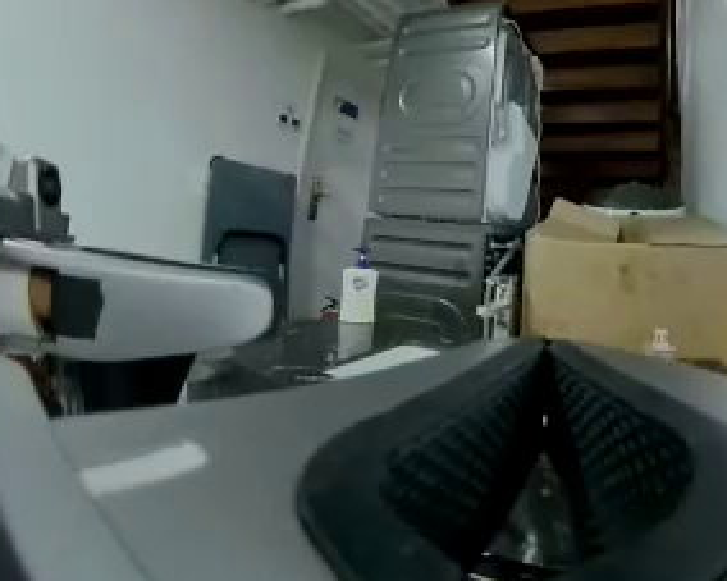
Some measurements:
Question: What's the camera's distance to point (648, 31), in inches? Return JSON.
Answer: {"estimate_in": 52.4}

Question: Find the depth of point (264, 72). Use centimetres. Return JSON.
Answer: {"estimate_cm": 264.1}

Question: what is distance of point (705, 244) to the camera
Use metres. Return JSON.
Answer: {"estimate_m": 0.593}

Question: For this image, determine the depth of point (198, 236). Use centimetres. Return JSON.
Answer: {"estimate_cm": 259.0}

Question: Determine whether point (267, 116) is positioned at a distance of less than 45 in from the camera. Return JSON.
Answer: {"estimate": false}

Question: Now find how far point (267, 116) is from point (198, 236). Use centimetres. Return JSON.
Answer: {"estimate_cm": 93.7}

